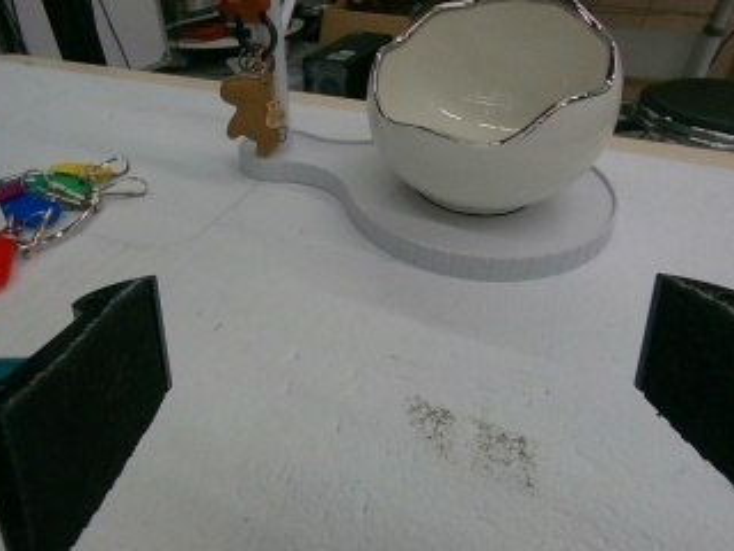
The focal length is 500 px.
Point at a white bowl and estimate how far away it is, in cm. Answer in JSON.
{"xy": [492, 97], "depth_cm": 31.8}
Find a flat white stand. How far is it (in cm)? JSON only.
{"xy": [505, 235], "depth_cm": 27.2}
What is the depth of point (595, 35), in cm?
25.5
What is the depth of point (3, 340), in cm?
23.2
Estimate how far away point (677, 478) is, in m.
0.177
